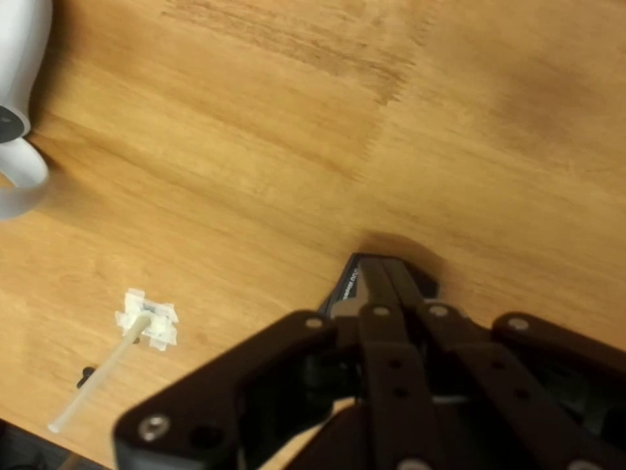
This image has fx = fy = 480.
Seen from the camera, of pixel x=7, y=223 and pixel x=578, y=120 the further one is pixel x=7, y=223.
The distance from the camera to pixel x=390, y=147 is 10 inches.
Pixel x=363, y=123 appears at a camera distance of 10 inches.
